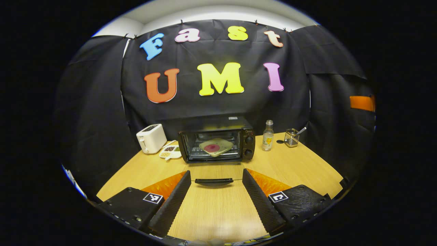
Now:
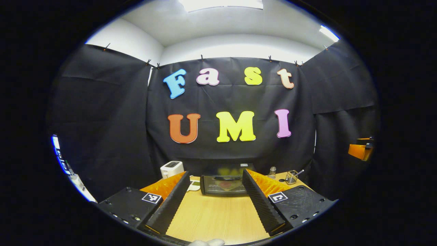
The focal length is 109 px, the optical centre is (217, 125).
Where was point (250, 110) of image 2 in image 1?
[236, 62]
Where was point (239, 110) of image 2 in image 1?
[223, 62]
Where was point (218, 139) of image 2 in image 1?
[201, 92]
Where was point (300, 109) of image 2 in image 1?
[291, 67]
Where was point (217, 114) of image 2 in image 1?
[199, 67]
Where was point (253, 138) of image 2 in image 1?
[241, 90]
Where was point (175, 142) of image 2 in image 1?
[153, 103]
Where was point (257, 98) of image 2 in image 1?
[243, 52]
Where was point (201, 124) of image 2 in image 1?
[181, 79]
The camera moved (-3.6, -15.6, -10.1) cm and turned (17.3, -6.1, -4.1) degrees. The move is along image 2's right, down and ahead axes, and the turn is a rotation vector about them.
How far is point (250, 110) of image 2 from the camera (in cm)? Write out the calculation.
Same point in image 1: (236, 62)
Lens distortion: too large to triangulate
Estimated depth ≈ 89.3 cm
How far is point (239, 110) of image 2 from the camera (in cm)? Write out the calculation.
Same point in image 1: (223, 62)
Lens distortion: too large to triangulate
Estimated depth ≈ 90.5 cm
